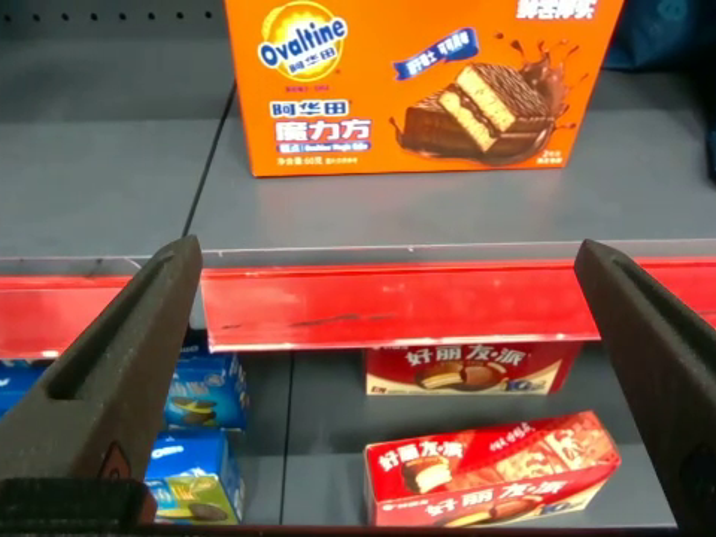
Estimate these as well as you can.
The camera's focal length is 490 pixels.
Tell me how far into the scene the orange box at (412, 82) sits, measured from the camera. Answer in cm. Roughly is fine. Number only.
22
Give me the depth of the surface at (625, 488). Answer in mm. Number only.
538
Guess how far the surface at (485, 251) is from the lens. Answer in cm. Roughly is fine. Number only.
22
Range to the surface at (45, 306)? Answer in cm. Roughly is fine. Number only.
22
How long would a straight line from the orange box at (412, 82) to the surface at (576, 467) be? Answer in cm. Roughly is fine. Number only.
39
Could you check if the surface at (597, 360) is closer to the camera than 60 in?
Yep.
